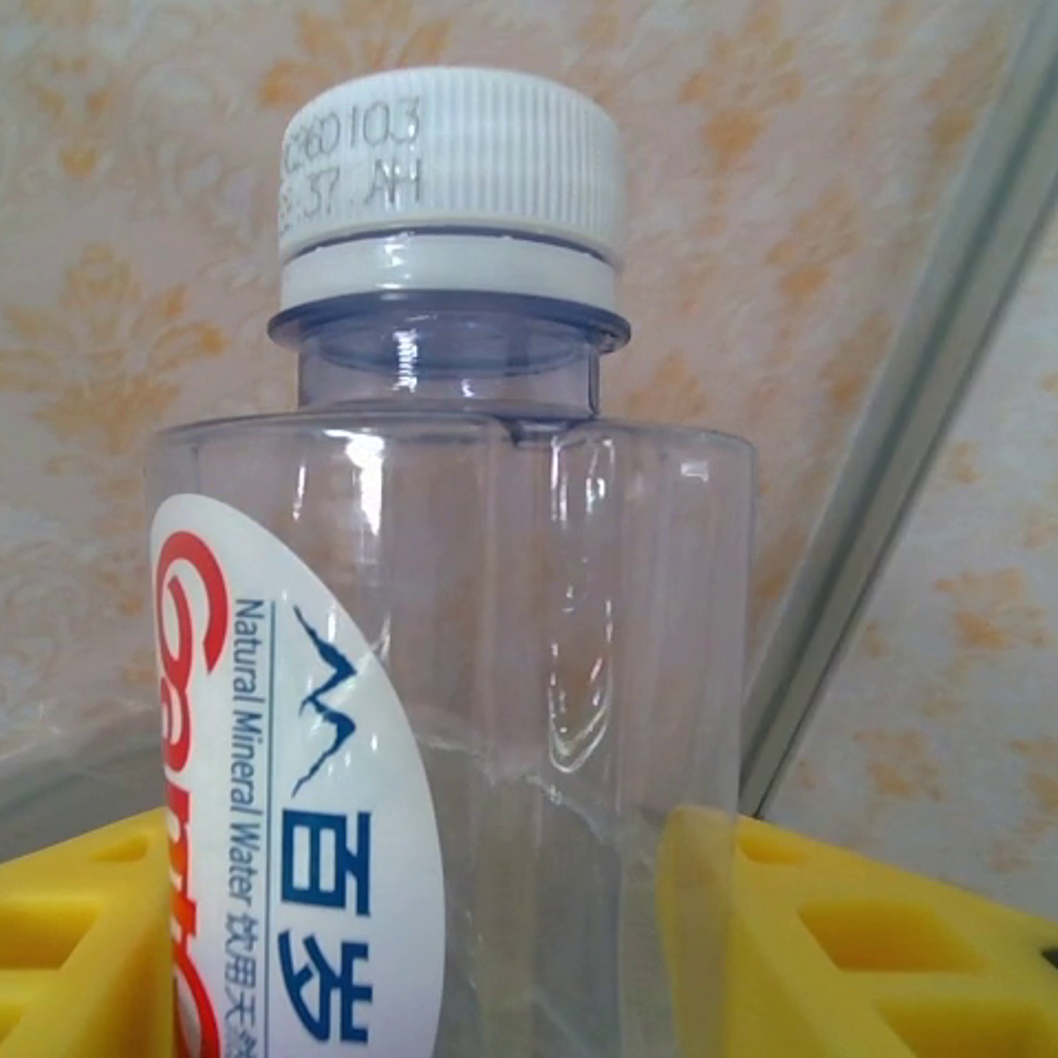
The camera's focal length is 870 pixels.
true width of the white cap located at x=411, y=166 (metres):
0.017
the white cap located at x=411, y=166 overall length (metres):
0.029
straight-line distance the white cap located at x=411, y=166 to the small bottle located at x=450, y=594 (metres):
0.033
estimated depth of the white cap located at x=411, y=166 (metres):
0.067
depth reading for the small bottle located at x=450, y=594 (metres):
0.062
